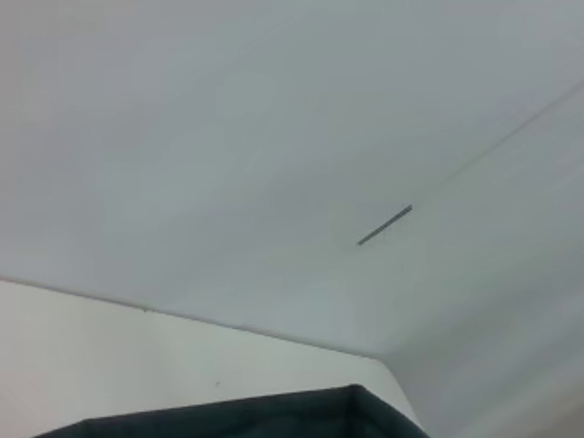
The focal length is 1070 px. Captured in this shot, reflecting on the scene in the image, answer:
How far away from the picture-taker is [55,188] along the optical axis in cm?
47.5

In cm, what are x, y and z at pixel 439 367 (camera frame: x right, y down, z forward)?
(14.0, 14.1, 100.2)

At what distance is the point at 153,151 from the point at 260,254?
15.8 centimetres

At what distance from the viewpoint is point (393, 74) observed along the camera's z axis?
508 millimetres

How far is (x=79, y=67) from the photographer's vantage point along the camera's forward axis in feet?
1.343

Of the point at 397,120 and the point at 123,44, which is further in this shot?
the point at 397,120

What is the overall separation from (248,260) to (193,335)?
0.070 meters

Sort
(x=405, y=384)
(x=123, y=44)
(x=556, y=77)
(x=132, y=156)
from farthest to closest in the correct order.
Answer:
(x=405, y=384), (x=556, y=77), (x=132, y=156), (x=123, y=44)

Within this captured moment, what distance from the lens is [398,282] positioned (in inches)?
29.99

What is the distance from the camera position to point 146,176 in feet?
1.628

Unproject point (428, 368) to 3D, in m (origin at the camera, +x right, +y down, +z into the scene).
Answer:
(0.128, 0.140, 0.987)

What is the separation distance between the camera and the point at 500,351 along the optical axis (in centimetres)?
104.6

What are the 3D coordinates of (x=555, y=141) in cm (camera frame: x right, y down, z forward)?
(16.2, -4.8, 65.9)

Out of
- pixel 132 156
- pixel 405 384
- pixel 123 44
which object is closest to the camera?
pixel 123 44

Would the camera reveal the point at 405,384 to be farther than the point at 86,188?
Yes

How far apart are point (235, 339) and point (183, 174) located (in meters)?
0.220

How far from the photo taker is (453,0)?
476 mm

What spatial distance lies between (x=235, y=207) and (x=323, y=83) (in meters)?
0.099

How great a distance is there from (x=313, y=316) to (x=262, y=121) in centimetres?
27.7

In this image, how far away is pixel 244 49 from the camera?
1.451ft

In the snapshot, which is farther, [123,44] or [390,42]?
[390,42]

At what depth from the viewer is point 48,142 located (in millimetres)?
442

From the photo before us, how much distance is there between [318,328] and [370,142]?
247mm
